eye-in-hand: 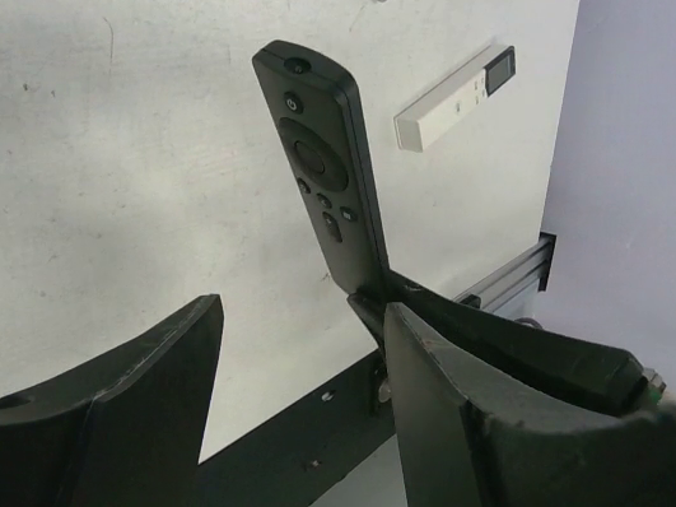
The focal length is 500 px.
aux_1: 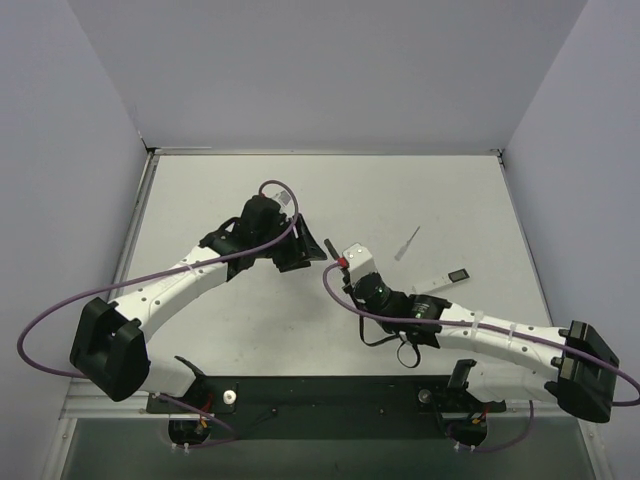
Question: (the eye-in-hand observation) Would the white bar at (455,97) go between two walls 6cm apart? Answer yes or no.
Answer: Yes.

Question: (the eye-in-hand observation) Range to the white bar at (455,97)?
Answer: 41.4cm.

